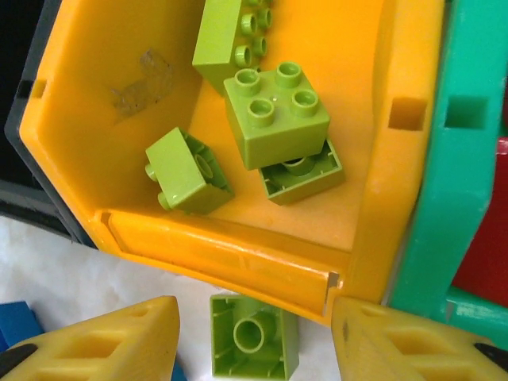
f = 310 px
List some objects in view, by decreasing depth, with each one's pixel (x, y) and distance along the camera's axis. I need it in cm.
blue toy brick: [18, 323]; 18.1 cm
black plastic bin: [26, 194]; 15.0 cm
green toy brick: [231, 38]; 13.7 cm
green toy brick: [287, 182]; 13.2 cm
green toy brick: [188, 174]; 13.1 cm
green toy brick: [252, 338]; 13.0 cm
orange plastic bin: [374, 75]; 11.3 cm
green toy brick: [276, 116]; 11.0 cm

